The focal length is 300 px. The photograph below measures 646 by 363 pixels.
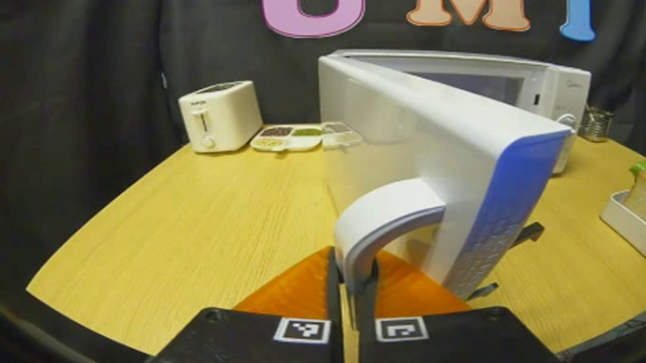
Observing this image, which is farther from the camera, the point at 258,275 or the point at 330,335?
the point at 258,275

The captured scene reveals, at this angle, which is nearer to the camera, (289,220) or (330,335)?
(330,335)

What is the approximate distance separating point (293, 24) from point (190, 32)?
0.973ft

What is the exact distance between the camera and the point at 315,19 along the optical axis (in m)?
0.616

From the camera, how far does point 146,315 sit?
226 mm

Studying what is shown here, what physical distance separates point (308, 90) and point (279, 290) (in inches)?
27.51

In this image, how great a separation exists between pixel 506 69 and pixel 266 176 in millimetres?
424

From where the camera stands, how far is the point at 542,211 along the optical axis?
1.107 feet

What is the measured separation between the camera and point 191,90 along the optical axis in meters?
0.762

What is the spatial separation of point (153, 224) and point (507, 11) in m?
0.913

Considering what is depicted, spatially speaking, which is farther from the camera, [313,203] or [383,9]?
[383,9]

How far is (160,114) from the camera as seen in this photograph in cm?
78.3

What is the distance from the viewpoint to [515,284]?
0.237 m

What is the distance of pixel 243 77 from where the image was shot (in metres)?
0.727

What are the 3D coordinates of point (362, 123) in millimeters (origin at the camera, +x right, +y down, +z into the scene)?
(26, -43, 187)

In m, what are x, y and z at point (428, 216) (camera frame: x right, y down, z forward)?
(0.039, 0.016, 0.105)

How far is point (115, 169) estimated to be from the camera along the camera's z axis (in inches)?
27.75

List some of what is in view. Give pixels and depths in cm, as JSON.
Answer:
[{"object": "white microwave", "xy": [544, 87], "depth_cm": 33.1}, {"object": "toaster", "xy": [219, 115], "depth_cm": 55.4}]
